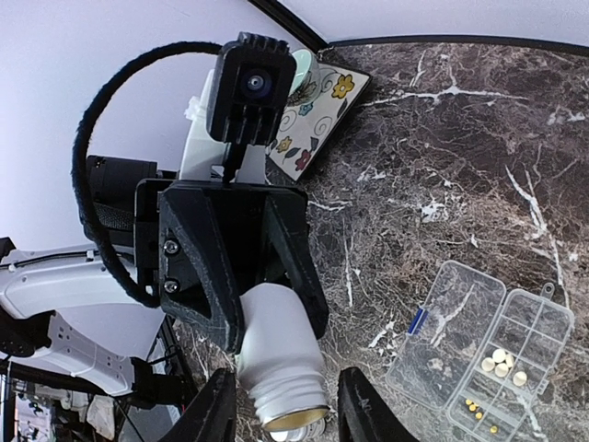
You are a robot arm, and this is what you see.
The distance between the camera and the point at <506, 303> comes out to 0.219 m.
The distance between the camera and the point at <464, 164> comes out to 0.302 m.
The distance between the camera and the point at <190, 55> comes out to 0.541 m.
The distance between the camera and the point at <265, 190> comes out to 0.164 m.
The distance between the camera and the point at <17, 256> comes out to 0.250 m.
